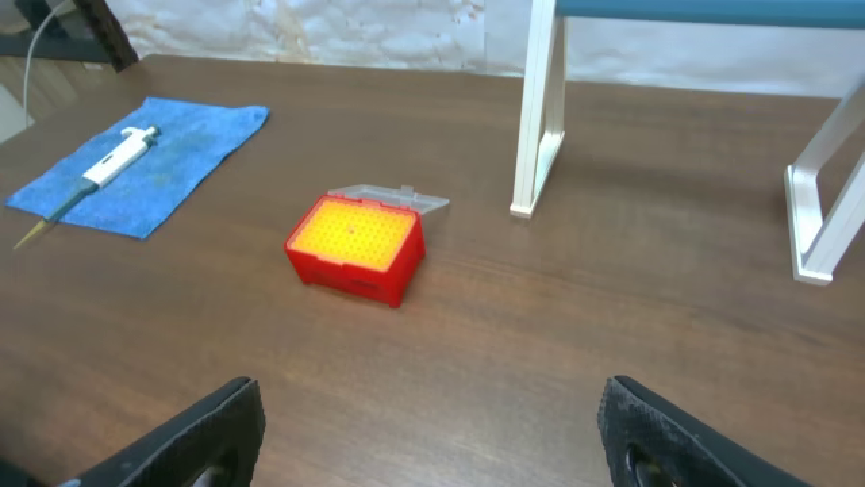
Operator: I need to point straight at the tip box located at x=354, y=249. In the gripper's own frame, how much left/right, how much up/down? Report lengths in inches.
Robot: To center the tip box located at x=354, y=249 on the tool axis, the gripper moves 3.2 inches to the left and 5.3 inches down.
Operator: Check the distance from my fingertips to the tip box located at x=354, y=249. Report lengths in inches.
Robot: The fingertips are 13.8 inches from the tip box located at x=354, y=249.
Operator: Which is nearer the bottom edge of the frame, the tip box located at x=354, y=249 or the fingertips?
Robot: The fingertips are nearer the bottom of the frame than the tip box located at x=354, y=249.
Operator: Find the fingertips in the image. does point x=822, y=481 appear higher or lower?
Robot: In the image, point x=822, y=481 appears lower than the fingertips.
